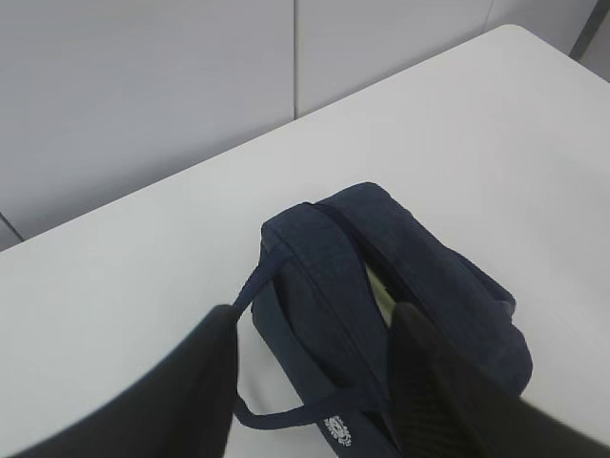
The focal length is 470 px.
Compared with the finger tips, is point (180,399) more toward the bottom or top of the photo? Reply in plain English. Point (180,399) is closer to the bottom edge than the finger tips.
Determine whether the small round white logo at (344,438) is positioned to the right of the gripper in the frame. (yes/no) yes
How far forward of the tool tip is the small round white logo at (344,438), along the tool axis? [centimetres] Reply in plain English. The gripper's remaining advance to be level with the small round white logo at (344,438) is 19.4 centimetres.
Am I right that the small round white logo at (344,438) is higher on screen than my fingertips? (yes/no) No.
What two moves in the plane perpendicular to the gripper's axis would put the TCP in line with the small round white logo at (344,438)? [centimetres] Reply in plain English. In gripper coordinates, pointing the fingers straight at the small round white logo at (344,438) calls for a shift of 2.9 centimetres right and 23.8 centimetres down.
